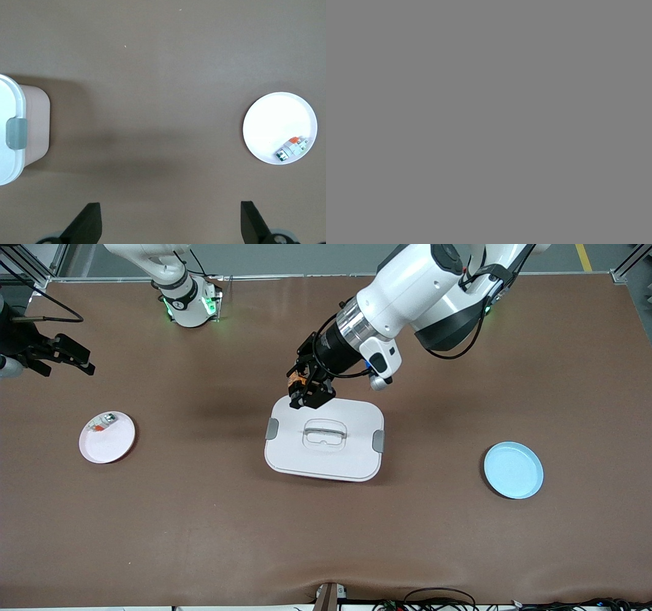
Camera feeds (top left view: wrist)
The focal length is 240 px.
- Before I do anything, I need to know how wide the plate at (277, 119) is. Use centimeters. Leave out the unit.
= 18.5
